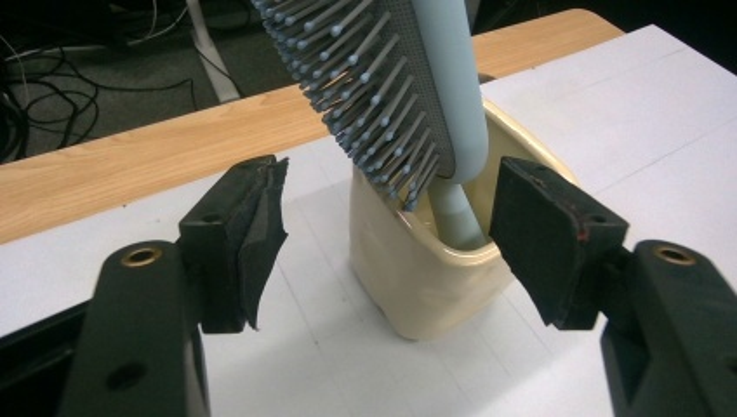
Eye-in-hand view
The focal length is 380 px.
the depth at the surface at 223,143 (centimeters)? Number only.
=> 33.3
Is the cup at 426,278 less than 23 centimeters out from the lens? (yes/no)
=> Yes
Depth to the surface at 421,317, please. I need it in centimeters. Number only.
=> 18.6
